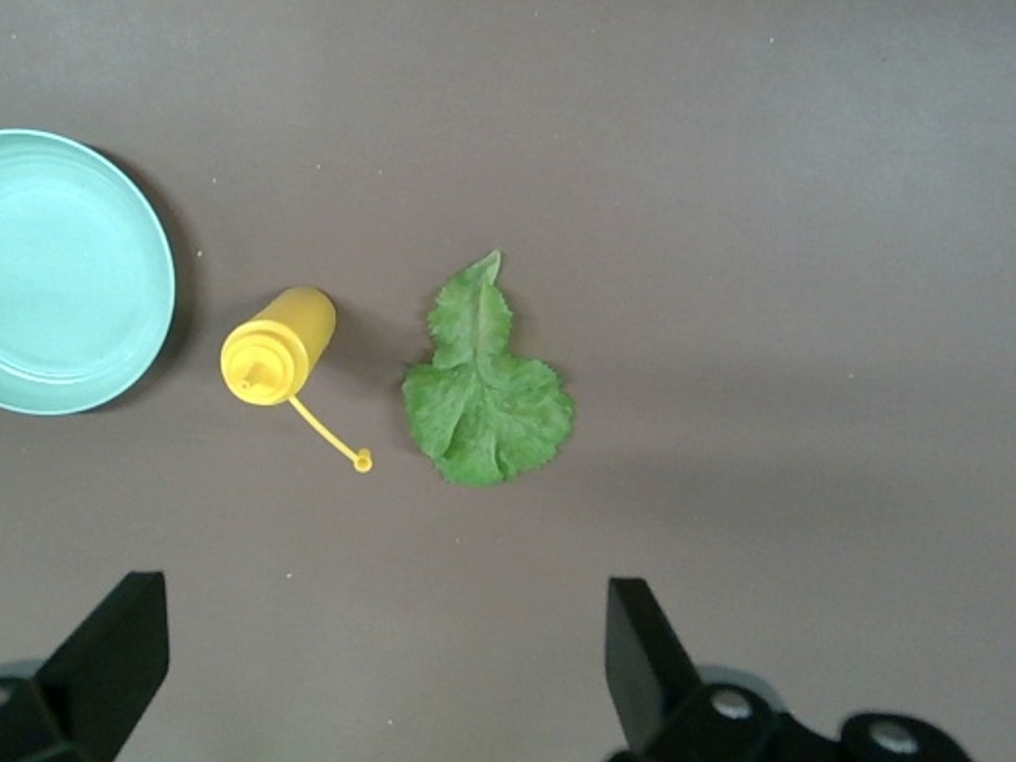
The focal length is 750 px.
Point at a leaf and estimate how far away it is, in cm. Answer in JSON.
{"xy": [485, 386], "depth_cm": 53.7}
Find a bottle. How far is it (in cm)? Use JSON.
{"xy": [280, 348], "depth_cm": 39.5}
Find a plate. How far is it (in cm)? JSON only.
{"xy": [31, 268], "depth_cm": 53.2}
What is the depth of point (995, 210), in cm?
51.9
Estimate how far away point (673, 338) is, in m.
0.54
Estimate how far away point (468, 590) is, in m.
0.58
